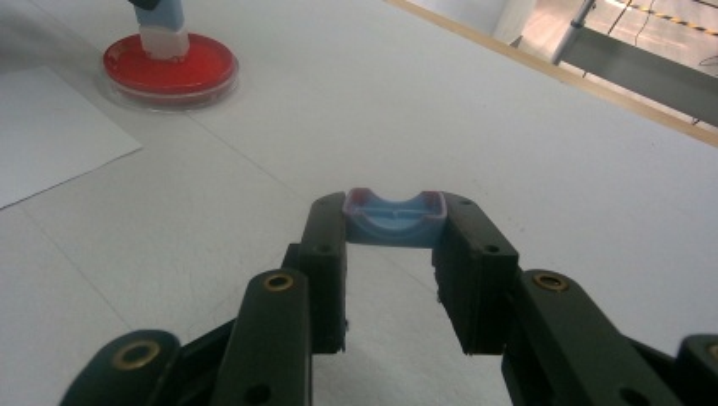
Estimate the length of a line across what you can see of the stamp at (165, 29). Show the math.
True size ≈ 2.6 cm
Edges: (140, 34), (184, 26)
Size in pixels = √((184 − 140)² + (34 − 26)²) = 45 px
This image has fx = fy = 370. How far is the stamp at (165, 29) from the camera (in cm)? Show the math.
Depth = focal length × true size ÷ size in pixels = 370 × 2.6 ÷ 45 = 21.4 cm
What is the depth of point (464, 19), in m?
1.582
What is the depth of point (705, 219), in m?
0.242
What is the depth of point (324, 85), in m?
0.270
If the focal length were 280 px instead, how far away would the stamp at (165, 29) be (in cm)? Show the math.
Depth = focal length × true size ÷ size in pixels = 280 × 2.6 ÷ 45 = 16.2 cm
